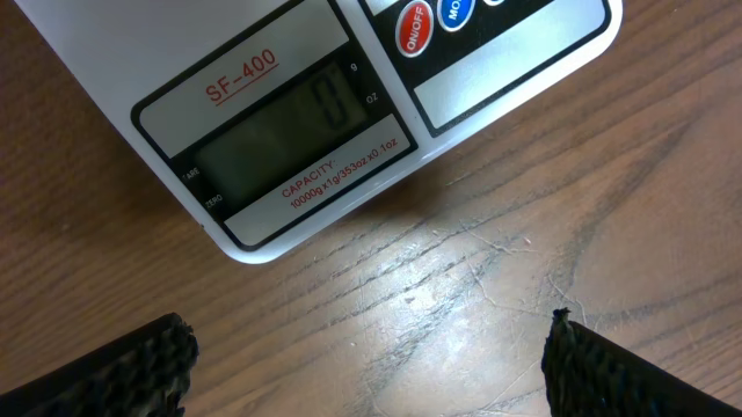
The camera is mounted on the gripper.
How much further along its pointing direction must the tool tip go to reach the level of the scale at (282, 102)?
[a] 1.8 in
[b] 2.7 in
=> a
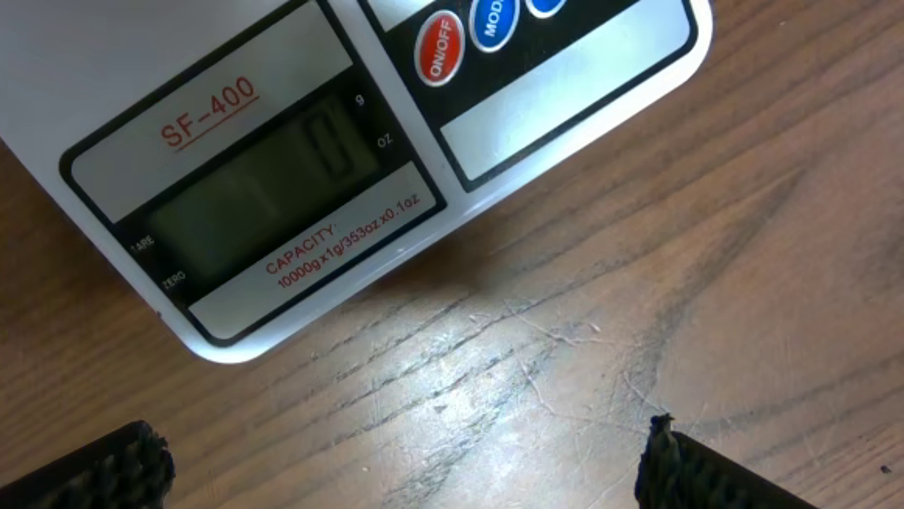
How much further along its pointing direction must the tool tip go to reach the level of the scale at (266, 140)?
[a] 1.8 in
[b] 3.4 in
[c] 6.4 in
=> a
